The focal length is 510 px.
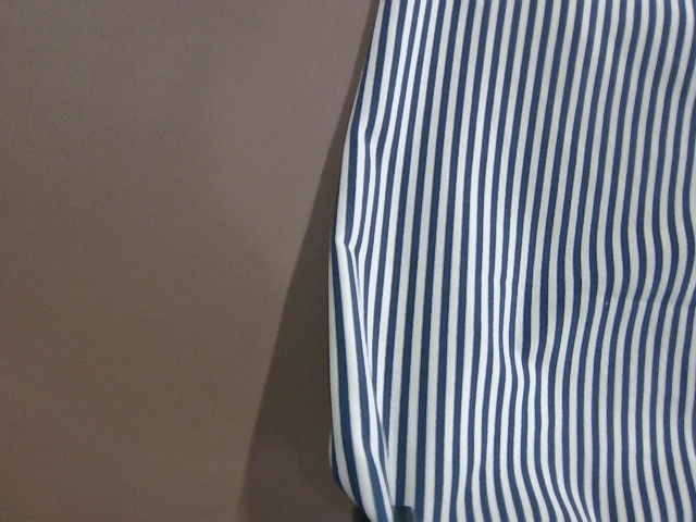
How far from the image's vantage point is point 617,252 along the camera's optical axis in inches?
8.43

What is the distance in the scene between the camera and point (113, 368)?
0.20 m

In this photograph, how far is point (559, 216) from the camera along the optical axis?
21.5cm

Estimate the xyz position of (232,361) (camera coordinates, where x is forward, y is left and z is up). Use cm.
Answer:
(20.0, 4.6, -3.9)

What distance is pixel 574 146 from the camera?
0.22 meters

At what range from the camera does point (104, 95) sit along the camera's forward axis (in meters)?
0.20

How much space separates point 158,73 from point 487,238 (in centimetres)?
14.9

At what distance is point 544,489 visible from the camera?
0.657ft

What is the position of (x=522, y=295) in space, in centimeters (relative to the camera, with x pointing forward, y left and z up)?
(21.0, -7.2, -1.3)

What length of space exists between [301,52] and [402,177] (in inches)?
2.59

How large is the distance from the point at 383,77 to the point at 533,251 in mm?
95

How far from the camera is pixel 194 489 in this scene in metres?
0.20

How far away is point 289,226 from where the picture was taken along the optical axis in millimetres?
203

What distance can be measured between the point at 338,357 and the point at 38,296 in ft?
0.40

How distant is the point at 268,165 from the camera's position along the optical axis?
204 millimetres

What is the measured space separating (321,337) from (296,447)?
4.4cm

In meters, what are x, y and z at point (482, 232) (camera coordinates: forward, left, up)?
(0.206, -0.054, 0.013)

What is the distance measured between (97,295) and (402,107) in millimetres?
143
